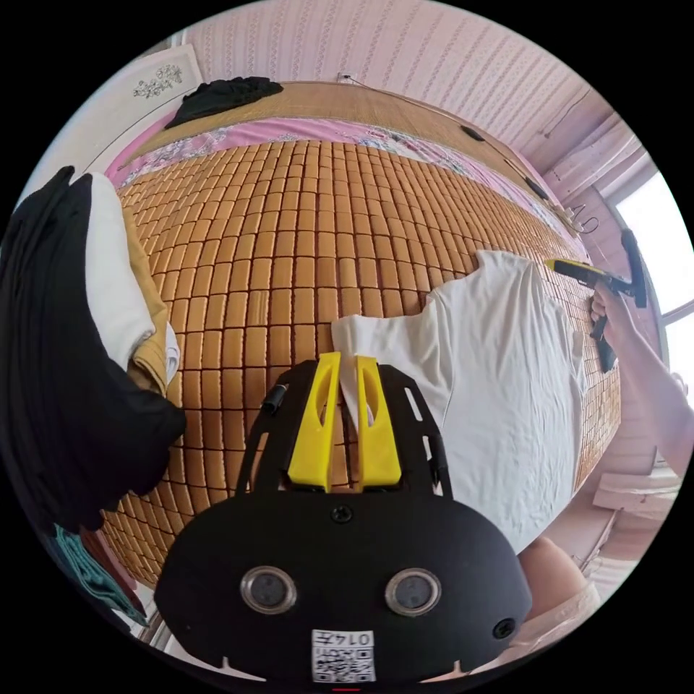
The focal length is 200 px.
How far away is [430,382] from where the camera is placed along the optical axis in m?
0.199

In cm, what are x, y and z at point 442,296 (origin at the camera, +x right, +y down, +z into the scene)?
(11.0, -6.8, 22.3)

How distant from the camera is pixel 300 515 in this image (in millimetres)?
44

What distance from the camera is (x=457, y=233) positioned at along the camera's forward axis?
25.8 cm

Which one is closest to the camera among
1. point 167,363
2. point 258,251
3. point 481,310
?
point 167,363

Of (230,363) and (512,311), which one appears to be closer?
(230,363)

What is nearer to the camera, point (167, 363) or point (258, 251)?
point (167, 363)

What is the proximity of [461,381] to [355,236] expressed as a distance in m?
0.206

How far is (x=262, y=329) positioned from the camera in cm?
17.5

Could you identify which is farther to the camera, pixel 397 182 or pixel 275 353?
pixel 397 182

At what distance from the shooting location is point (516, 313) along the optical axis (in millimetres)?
255

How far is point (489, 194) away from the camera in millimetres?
322

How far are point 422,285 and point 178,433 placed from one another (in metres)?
0.279

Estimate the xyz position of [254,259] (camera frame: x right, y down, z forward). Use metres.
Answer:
(-0.100, -0.098, 0.185)

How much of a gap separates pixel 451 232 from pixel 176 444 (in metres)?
0.438

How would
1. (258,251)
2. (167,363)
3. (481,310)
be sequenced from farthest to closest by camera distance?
(481,310)
(258,251)
(167,363)

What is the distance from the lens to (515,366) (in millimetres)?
235

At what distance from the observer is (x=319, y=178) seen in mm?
224

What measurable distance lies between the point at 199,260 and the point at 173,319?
7.1 centimetres

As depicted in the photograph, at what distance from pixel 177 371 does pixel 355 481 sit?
7.87 inches

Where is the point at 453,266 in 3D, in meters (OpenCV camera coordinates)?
(0.140, -0.118, 0.240)

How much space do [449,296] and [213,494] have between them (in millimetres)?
333

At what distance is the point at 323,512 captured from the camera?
0.149 feet
